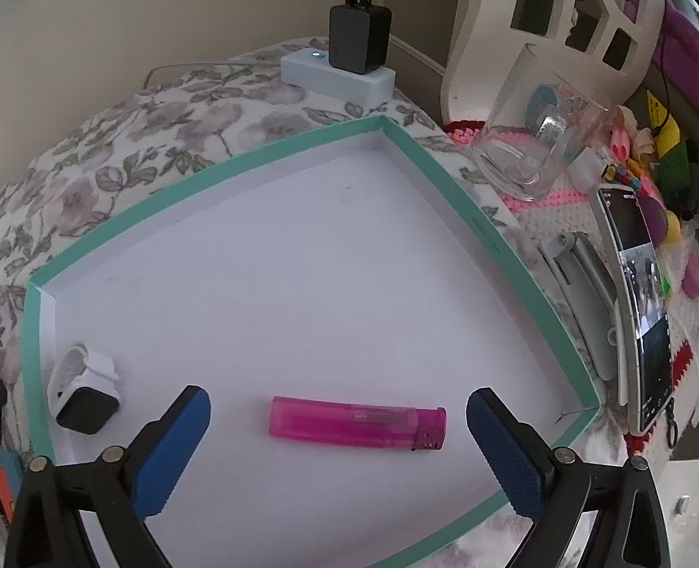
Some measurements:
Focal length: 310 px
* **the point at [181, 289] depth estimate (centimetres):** 16.1
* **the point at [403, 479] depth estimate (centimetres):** 12.2
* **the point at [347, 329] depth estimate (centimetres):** 15.5
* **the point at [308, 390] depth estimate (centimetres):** 14.0
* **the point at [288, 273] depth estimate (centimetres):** 16.8
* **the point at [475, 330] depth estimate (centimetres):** 15.7
